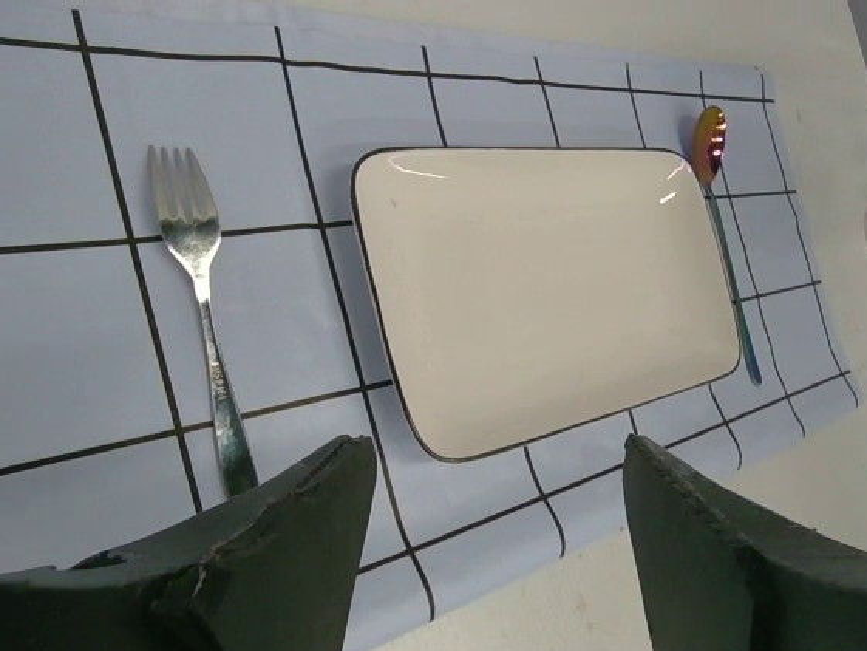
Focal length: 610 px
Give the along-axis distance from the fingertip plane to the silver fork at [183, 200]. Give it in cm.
It's 14.2cm.
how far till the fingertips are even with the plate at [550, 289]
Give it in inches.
7.3in along the approach axis.
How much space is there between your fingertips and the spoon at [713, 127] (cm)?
The spoon at [713, 127] is 38.6cm away.
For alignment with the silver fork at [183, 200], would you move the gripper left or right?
left
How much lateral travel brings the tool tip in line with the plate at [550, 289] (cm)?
Roughly 3.0cm to the right for the plate at [550, 289].
